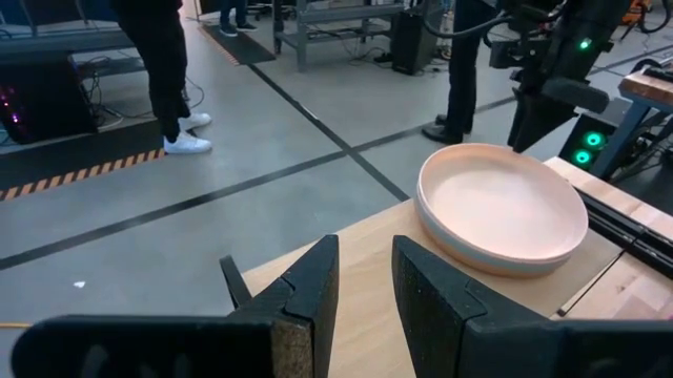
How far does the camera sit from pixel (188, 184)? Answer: 2.02 metres
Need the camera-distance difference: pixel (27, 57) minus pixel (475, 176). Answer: 1.57 metres
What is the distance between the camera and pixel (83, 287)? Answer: 1.45 metres
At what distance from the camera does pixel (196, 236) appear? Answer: 1.71 metres
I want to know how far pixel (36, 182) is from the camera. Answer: 1.96 metres
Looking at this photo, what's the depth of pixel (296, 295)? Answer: 0.07 metres
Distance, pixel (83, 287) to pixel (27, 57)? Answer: 1.56 metres
